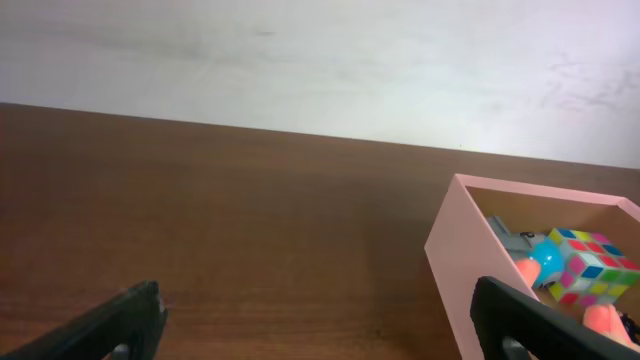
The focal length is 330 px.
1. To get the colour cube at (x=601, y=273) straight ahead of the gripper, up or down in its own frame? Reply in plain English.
To aim directly at the colour cube at (x=601, y=273), the end effector must shift, in its own frame, down.
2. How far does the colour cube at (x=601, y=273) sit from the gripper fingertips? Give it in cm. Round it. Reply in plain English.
The colour cube at (x=601, y=273) is located 36 cm from the end effector's fingertips.
